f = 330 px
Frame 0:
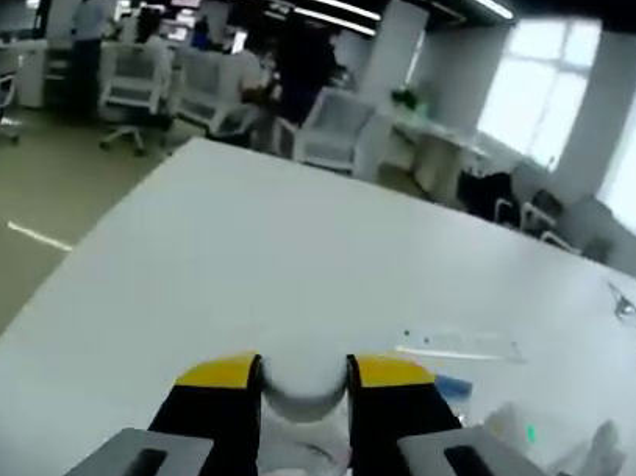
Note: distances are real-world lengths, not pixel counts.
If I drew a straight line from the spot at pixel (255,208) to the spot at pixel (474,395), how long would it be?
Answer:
49.0 cm
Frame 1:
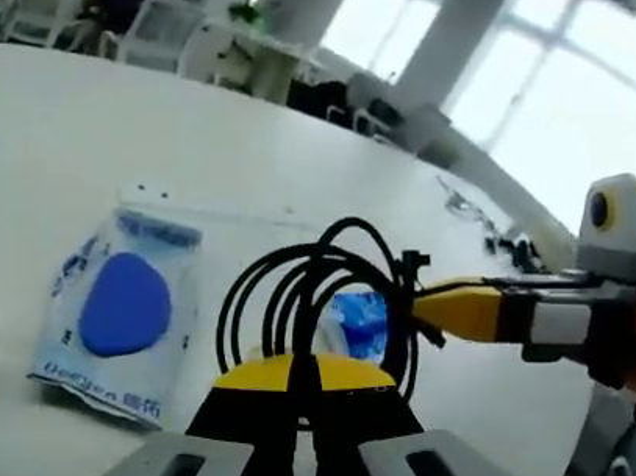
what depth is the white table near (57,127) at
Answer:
36.7 cm
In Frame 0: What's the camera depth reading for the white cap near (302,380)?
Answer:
10.9 cm
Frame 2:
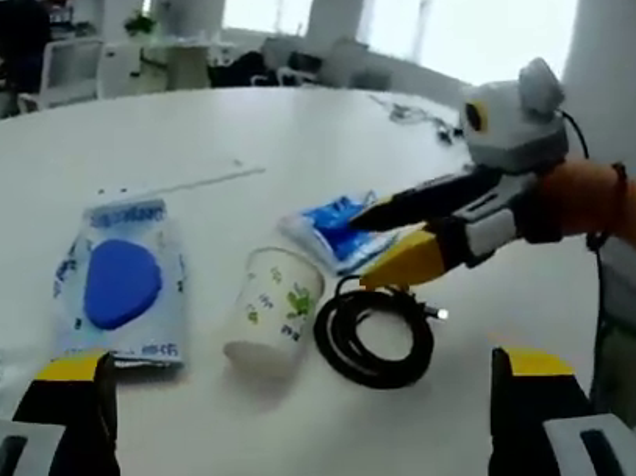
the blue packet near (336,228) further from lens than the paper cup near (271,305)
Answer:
yep
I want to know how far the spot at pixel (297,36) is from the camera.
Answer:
291.7 cm
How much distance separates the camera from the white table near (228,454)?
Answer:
17.9 cm
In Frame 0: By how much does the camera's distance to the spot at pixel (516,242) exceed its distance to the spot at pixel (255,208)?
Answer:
33.7 cm
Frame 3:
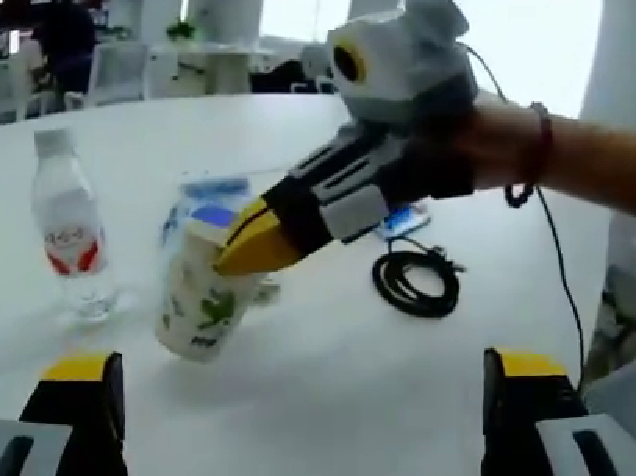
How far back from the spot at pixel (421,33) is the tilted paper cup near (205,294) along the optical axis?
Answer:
4.8 cm
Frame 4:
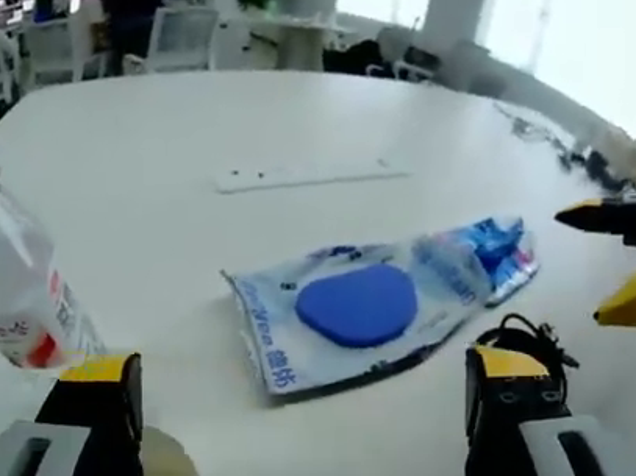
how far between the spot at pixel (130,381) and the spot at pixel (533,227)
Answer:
54.8 cm
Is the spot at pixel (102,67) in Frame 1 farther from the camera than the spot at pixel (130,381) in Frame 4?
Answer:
yep
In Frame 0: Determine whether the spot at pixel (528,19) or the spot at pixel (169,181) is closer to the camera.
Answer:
the spot at pixel (169,181)
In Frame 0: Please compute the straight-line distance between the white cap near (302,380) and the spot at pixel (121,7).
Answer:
530.5 cm
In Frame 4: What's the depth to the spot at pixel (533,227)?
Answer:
45.1 cm
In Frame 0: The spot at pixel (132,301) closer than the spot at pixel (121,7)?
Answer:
yep
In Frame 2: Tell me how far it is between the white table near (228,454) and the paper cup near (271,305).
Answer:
11.0 cm
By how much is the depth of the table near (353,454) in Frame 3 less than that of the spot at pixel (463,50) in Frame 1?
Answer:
221.3 cm
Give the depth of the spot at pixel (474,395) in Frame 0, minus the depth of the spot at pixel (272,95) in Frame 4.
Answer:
-30.8 cm
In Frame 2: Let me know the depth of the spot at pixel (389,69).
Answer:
242.8 cm
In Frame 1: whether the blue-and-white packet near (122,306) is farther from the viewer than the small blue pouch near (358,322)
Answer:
nope
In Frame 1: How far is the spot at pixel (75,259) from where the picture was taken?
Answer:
24.4 cm
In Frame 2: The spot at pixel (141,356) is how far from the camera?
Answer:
20.5 cm
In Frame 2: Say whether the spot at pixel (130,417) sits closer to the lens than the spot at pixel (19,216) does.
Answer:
yep
